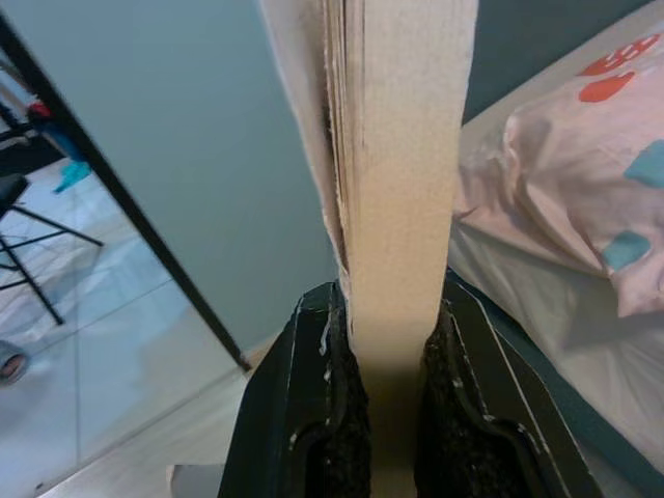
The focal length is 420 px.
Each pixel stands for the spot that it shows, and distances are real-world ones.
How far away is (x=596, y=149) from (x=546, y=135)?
0.072 m

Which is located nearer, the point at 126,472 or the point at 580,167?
the point at 580,167

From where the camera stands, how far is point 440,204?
0.197 ft

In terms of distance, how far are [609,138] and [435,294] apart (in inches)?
20.41

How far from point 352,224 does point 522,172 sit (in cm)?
57.2

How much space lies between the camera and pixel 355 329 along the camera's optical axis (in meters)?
0.066

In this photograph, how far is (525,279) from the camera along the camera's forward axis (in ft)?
2.017

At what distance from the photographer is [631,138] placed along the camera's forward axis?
455 mm

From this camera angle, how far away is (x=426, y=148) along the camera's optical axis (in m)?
0.058

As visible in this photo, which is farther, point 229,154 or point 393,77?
point 229,154

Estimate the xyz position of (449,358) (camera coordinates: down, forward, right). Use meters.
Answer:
(0.016, 0.064, 0.017)

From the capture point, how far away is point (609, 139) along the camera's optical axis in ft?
1.549

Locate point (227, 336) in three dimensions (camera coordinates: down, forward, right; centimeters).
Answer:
(20.5, 99.9, -25.4)

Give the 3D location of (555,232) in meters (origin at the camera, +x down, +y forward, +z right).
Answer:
(-0.021, 0.531, 0.276)

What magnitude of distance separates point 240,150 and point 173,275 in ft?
0.952

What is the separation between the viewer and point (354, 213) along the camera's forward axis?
60 millimetres

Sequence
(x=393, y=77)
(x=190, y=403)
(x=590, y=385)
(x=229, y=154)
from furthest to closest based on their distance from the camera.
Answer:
(x=190, y=403) → (x=229, y=154) → (x=590, y=385) → (x=393, y=77)

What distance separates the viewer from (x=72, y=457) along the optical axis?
3.483ft

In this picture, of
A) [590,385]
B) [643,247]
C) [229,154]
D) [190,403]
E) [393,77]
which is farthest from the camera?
[190,403]

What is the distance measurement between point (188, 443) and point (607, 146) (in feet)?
3.292

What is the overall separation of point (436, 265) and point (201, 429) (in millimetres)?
1085

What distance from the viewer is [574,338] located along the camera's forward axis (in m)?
0.568
